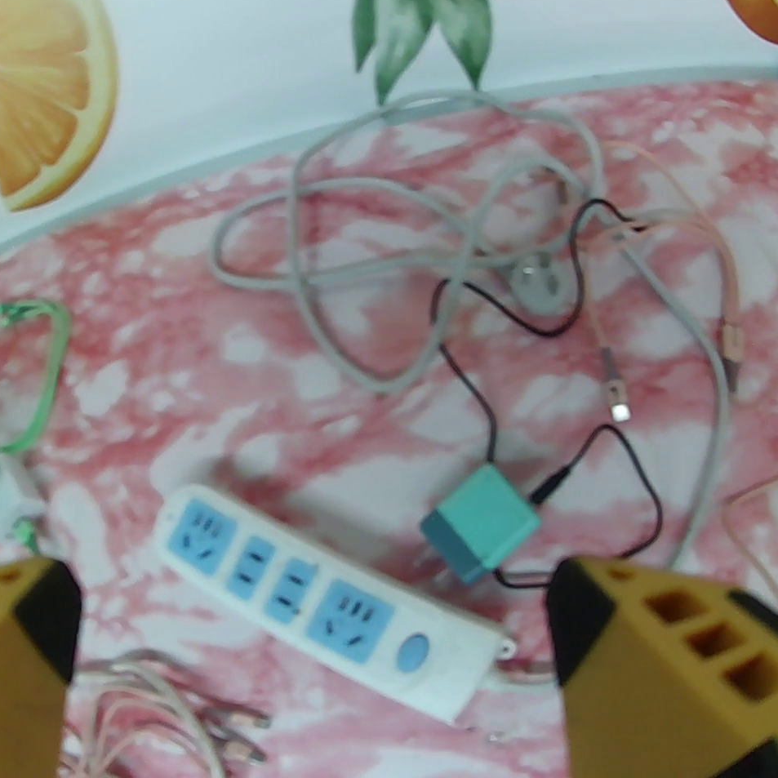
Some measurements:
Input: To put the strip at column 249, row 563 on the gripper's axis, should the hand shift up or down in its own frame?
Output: down
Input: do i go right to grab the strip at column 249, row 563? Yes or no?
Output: no
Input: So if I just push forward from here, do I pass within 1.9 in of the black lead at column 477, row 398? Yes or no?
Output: no
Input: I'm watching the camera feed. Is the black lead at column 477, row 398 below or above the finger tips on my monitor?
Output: above
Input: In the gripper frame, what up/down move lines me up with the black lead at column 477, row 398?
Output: down 0.072 m
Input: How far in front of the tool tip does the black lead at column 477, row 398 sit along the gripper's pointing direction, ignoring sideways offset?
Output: roughly 0.177 m
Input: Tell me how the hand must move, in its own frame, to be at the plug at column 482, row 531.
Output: right 0.072 m, then down 0.095 m, then forward 0.103 m
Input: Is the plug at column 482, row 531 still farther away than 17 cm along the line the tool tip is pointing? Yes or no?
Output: no
